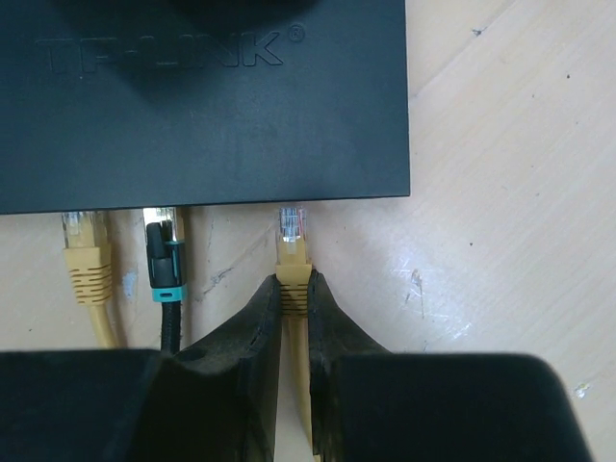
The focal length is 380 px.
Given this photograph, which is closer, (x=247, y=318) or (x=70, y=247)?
(x=247, y=318)

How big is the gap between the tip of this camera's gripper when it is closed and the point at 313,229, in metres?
0.02

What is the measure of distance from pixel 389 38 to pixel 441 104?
0.04 metres

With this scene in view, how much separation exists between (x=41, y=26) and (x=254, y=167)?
0.08 metres

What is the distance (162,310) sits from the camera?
5.42 inches

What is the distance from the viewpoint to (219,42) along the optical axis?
118 mm

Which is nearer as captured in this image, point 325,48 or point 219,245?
point 325,48

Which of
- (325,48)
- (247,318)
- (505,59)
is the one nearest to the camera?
(247,318)

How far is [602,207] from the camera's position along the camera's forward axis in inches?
5.86

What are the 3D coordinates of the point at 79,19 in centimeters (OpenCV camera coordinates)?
(-7.1, -6.6, 11.6)

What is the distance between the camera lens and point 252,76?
11.9 centimetres

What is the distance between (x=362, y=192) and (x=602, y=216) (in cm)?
10.3

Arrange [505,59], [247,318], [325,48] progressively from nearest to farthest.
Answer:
[247,318], [325,48], [505,59]

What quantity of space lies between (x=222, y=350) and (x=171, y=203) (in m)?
0.06

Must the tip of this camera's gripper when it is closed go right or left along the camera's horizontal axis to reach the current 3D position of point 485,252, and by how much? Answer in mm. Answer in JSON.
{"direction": "right", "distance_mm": 75}

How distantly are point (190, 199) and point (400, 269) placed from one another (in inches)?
3.29

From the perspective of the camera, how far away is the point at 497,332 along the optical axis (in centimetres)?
15.2

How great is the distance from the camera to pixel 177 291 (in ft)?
0.44

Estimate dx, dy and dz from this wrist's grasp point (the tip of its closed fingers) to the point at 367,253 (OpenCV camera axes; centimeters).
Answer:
(2.8, -1.1, 0.1)

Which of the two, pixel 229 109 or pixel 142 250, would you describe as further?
pixel 142 250

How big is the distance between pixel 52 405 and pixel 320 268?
0.12 metres

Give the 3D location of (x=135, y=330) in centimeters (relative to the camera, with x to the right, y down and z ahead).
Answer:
(-7.0, 3.9, 15.2)

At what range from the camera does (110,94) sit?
11.8cm

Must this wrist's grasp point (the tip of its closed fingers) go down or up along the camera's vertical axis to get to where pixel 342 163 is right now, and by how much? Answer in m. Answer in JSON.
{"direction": "up", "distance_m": 0.042}

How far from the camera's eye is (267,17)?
0.386ft

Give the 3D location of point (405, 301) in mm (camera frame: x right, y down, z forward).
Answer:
(38, 27, 151)

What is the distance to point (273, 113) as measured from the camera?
0.12 meters
